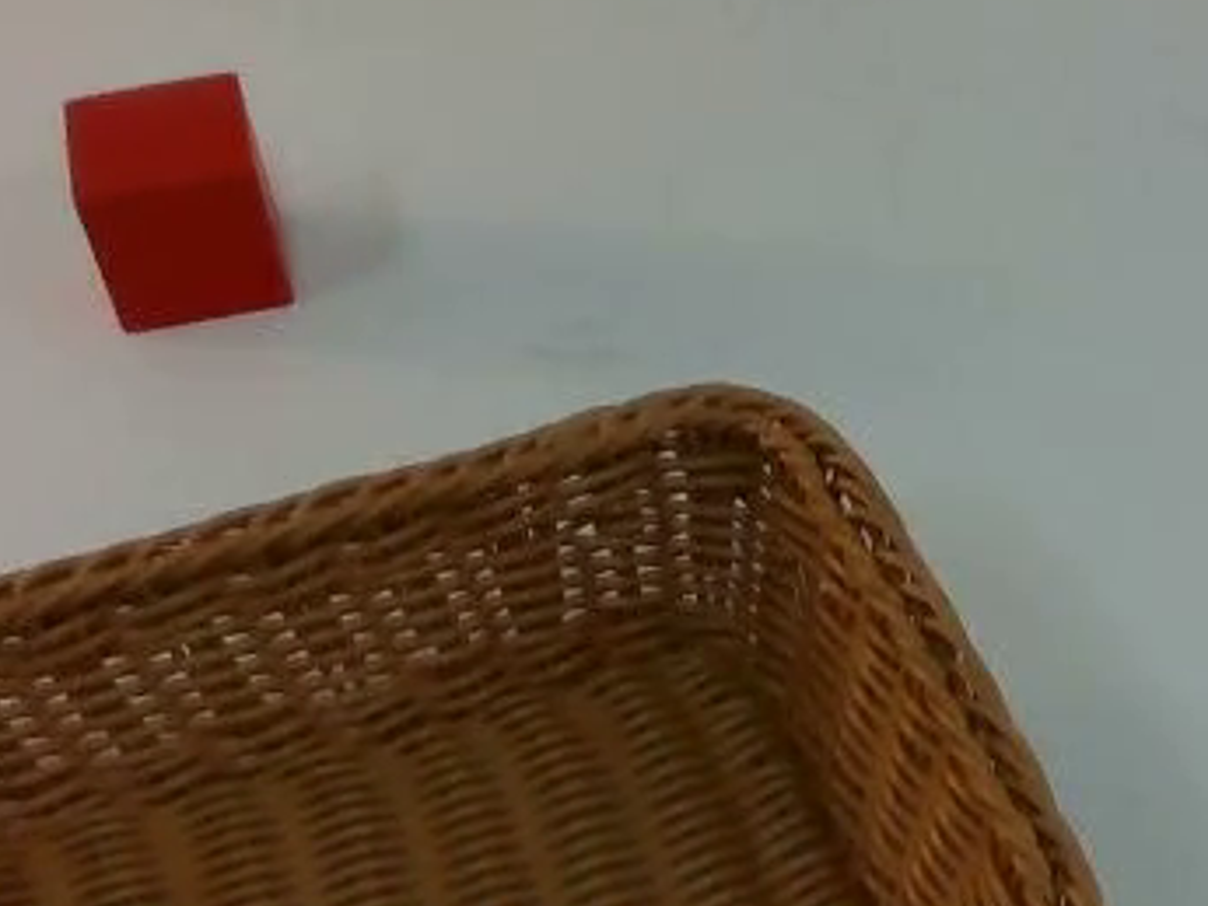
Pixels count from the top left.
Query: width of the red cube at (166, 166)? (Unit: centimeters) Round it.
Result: 5 cm
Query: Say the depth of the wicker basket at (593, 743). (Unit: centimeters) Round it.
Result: 50 cm
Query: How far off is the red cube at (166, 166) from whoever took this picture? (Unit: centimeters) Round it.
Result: 59 cm
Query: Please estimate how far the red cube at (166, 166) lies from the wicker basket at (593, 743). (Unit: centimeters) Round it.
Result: 22 cm
